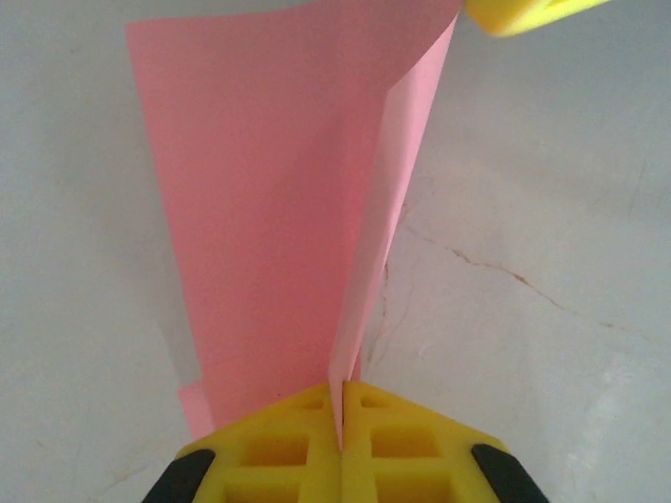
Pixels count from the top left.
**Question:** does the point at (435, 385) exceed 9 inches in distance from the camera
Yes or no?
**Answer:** No.

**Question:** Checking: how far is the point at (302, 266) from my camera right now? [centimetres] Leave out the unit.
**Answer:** 10.7

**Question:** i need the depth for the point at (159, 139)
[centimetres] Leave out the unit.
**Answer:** 12.3

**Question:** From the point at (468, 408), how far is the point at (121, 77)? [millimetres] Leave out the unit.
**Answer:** 141

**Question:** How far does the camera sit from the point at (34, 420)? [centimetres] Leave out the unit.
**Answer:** 9.9

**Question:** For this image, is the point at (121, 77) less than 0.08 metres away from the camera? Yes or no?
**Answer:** No.

